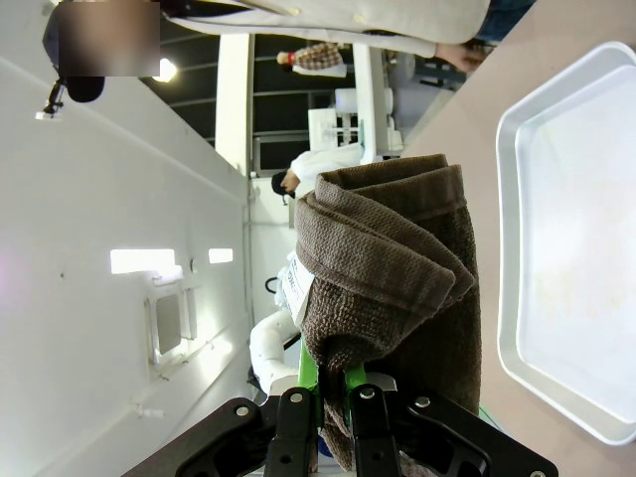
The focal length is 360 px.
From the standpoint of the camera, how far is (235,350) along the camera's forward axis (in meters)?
4.729

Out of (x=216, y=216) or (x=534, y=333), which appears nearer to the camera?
(x=534, y=333)

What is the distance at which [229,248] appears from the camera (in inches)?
193.40

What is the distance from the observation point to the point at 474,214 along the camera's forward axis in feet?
2.051

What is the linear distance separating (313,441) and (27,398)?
1.991 metres

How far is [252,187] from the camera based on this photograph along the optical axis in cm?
581.3

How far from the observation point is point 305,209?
122 millimetres

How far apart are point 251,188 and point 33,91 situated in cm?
441.5

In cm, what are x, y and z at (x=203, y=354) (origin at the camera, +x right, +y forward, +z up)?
(-126.6, 375.9, -119.8)

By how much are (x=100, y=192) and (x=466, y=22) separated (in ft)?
7.797

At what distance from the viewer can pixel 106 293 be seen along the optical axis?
2.167m

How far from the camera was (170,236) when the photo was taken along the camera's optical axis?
3.251 meters

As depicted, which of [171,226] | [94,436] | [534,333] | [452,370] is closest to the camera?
[452,370]

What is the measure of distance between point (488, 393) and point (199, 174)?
13.126 feet

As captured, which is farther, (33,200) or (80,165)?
(80,165)

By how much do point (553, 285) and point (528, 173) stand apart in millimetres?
152

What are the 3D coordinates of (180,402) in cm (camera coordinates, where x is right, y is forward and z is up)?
(-129.8, 304.3, -148.4)

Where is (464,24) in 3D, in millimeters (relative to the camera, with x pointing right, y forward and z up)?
(276, 555, 417)

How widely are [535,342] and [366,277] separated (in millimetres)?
423

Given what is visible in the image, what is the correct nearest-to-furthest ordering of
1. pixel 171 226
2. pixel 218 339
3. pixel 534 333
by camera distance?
pixel 534 333, pixel 171 226, pixel 218 339

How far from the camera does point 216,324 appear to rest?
4258 millimetres

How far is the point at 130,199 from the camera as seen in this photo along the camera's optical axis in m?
2.561

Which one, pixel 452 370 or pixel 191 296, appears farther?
pixel 191 296
